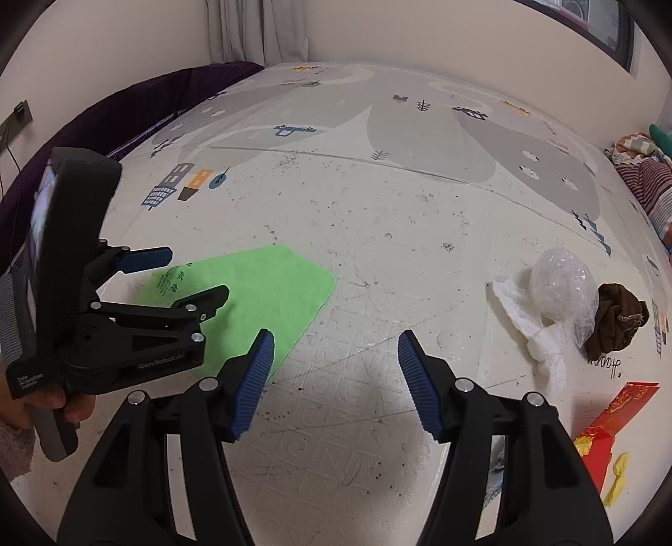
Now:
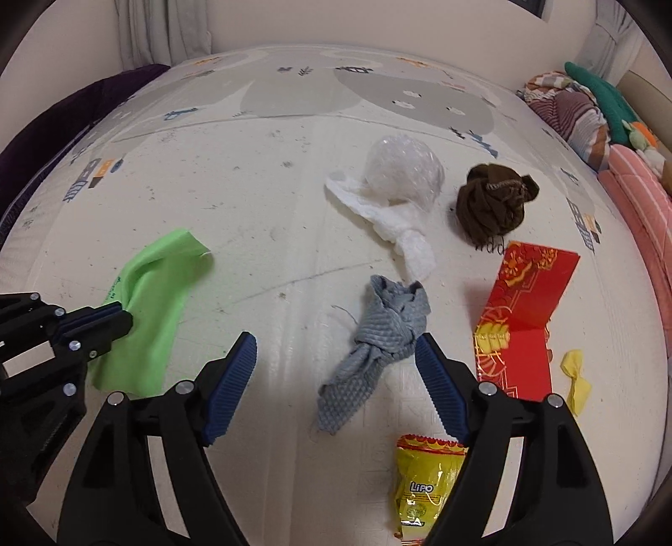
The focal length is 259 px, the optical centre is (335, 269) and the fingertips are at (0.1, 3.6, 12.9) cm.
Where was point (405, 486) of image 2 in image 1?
out of view
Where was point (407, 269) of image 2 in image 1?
[547, 391]
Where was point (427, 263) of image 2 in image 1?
[561, 386]
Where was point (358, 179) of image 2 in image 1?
[514, 281]
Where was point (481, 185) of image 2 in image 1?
[615, 313]
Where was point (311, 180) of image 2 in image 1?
[473, 273]
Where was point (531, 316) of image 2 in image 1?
[610, 429]
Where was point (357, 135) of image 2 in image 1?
[508, 220]
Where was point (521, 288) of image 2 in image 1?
[616, 413]
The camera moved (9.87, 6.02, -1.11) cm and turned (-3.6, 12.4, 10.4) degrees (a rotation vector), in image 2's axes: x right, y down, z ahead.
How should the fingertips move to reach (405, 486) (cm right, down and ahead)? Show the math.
Match in image 1: out of view, so can't triangulate
Depth ~ 11.1 cm
Right of the camera ~ 4.2 cm
Down from the camera ~ 13.1 cm
Offset = (right, down, depth) - fingertips = (4.2, 13.1, 11.1) - (0.1, 3.6, 12.9) = (4.1, 9.5, -1.8) cm
Between the fingers? no
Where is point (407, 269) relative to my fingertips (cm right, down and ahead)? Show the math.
Match in image 1: (547, 391)
Lens distortion: too large to triangulate
Depth ~ 19.3 cm
Right of the camera = (x - centre x) * depth / focal length = (407 - 335) * 19.3 / 259 = 5.4 cm
Down from the camera = (y - centre y) * depth / focal length = (269 - 269) * 19.3 / 259 = 0.0 cm
Offset = (right, down, depth) - fingertips = (5.4, 0.0, 19.3) - (0.1, 3.6, 12.9) = (5.3, -3.6, 6.4) cm
Between the fingers? no
